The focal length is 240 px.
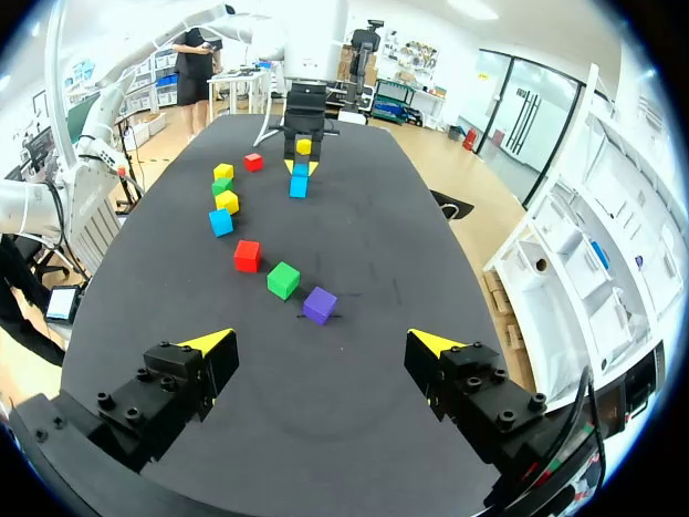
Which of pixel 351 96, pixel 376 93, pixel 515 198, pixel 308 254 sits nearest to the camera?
pixel 308 254

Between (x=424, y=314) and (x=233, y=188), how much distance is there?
0.414 meters

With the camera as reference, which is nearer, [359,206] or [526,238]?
[359,206]

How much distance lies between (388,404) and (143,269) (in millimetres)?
391

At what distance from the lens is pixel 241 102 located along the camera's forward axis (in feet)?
9.640

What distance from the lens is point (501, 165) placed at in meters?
3.086

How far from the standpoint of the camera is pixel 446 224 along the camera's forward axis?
466 mm

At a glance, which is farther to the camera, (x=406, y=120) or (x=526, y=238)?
(x=406, y=120)

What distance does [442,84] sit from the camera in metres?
3.218

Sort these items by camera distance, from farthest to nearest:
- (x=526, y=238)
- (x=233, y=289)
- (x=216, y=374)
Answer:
(x=526, y=238)
(x=233, y=289)
(x=216, y=374)

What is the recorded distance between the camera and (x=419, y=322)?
0.305 meters

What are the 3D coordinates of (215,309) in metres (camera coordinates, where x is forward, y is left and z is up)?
(0.259, 0.162, -0.066)

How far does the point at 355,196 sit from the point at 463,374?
1.421 feet

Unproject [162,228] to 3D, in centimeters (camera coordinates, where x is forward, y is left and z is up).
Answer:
(31.8, 32.0, 5.1)

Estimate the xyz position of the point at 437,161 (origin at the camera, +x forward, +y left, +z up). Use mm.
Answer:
(2721, -1238, 1267)

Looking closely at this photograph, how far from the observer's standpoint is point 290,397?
21.4 centimetres

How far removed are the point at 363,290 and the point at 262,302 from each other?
137 millimetres

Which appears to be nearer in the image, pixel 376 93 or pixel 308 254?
pixel 308 254

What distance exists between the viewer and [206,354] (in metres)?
0.073

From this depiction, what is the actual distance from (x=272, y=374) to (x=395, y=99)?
440.7 centimetres

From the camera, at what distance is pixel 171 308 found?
0.241 metres

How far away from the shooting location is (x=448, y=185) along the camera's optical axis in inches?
91.16

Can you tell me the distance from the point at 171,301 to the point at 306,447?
0.246 metres
